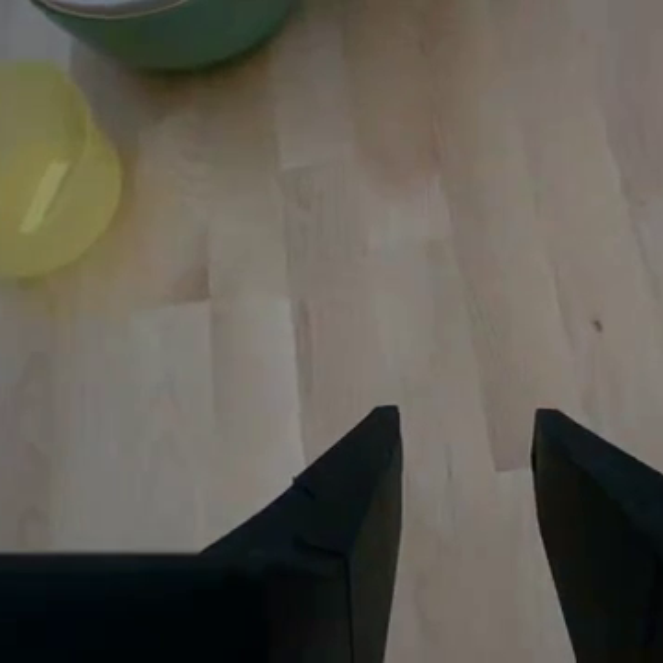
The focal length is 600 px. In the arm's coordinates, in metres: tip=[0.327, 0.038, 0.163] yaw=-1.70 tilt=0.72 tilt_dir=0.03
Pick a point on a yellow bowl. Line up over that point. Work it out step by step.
Yellow bowl: at (0, 166)
Going straight down, the gripper lands at: (480, 506)
Offset right in the image ≈ -0.266 m
Offset up in the image ≈ 0.186 m
Image right, in the arm's axes = (cos(yaw), sin(yaw)) = (cos(-1.70), sin(-1.70)) = (-0.129, -0.992)
Image up, in the arm's axes = (-sin(yaw), cos(yaw)) = (0.992, -0.129)
Move = offset right × image right + offset up × image up = -0.266 × (-0.129, -0.992) + 0.186 × (0.992, -0.129) = (0.219, 0.240) m
New position = tip + move = (0.327, 0.038) + (0.219, 0.240) = (0.546, 0.278) m
Length of the move = √(0.219² + 0.240²) = 0.325 m
Already lined up (within 0.02 m)? 0.325 ≥ 0.02, so no
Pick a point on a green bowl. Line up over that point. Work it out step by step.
Green bowl: at (188, 35)
Going straight down, the gripper lands at: (480, 506)
Offset right in the image ≈ -0.136 m
Offset up in the image ≈ 0.223 m
Image right, in the arm's axes = (cos(yaw), sin(yaw)) = (cos(-1.70), sin(-1.70)) = (-0.129, -0.992)
Image up, in the arm's axes = (-sin(yaw), cos(yaw)) = (0.992, -0.129)
Move = offset right × image right + offset up × image up = -0.136 × (-0.129, -0.992) + 0.223 × (0.992, -0.129) = (0.239, 0.106) m
New position = tip + move = (0.327, 0.038) + (0.239, 0.106) = (0.566, 0.144) m
Length of the move = √(0.239² + 0.106²) = 0.261 m
Already lined up (within 0.02 m)? 0.261 ≥ 0.02, so no
